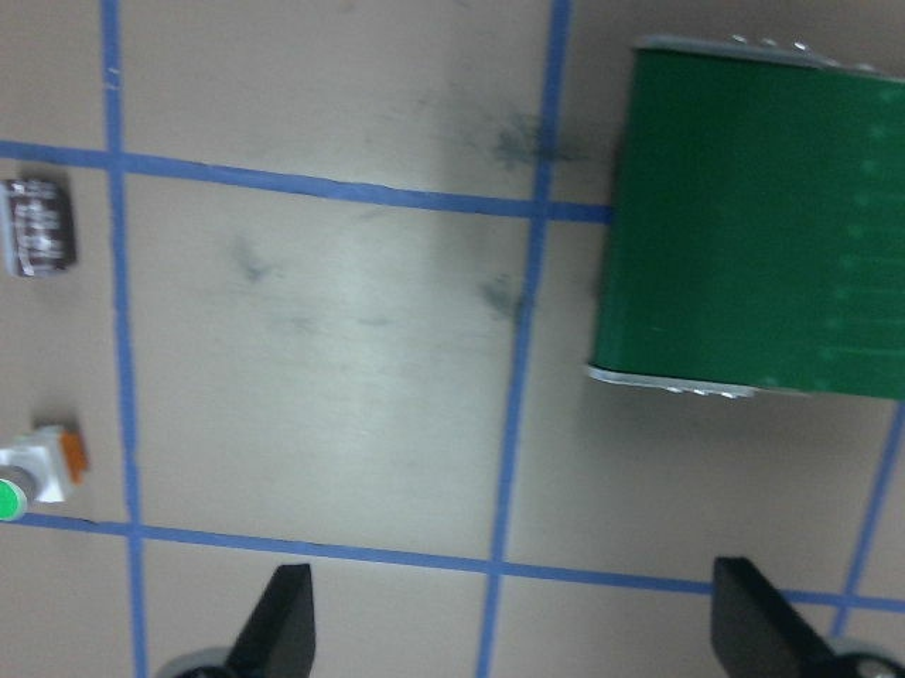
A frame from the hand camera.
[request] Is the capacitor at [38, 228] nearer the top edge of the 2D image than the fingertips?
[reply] Yes.
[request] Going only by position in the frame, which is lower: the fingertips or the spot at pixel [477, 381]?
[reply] In the frame, the fingertips appear lower than the spot at pixel [477, 381].
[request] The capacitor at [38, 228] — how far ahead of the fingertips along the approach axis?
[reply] Something like 22.0 centimetres.
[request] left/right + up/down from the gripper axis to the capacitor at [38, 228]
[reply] It's 24.9 centimetres left and 9.9 centimetres up.
